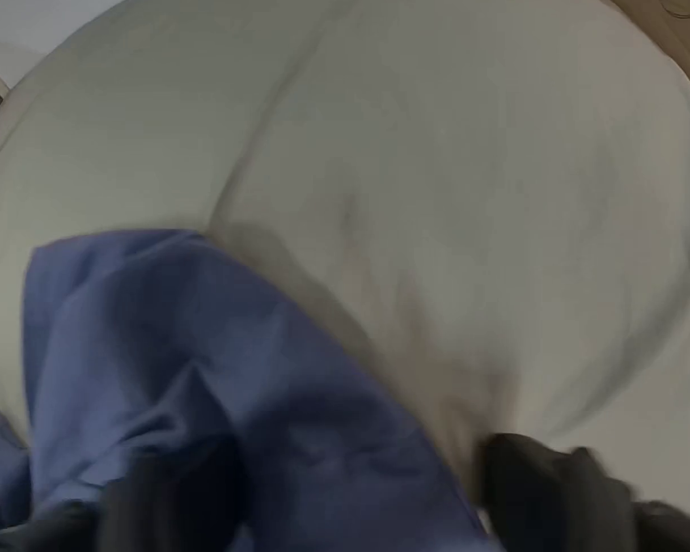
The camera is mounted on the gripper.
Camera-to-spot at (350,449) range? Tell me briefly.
From the lens, the spot at (350,449) is about 9.0cm away.
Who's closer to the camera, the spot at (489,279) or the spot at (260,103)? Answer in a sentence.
Out of the spot at (489,279) and the spot at (260,103), closest to the camera is the spot at (489,279).
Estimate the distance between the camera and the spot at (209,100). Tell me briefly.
From the lens, the spot at (209,100) is about 15.8cm away.
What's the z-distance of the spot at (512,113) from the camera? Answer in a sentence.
The distance between the lens and the spot at (512,113) is 12.9cm.
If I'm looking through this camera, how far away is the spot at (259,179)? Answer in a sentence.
The range from the camera to the spot at (259,179) is 12.8cm.
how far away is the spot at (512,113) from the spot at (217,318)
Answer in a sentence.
A string stretched from the spot at (217,318) to the spot at (512,113) would measure 15.5cm.
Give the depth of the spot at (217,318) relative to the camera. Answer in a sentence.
The distance from the camera to the spot at (217,318) is 10.4cm.
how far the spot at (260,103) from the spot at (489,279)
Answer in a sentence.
In the real scene, the spot at (260,103) and the spot at (489,279) are separated by 13.7cm, point to point.
